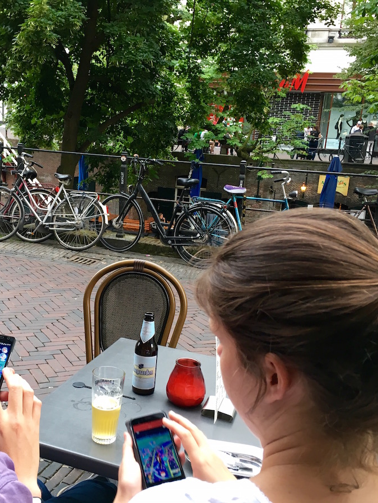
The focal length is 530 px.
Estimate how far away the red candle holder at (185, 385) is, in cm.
183.9
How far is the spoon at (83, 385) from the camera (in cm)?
198.5
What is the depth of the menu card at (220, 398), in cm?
180.2
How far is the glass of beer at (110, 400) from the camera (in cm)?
165.3
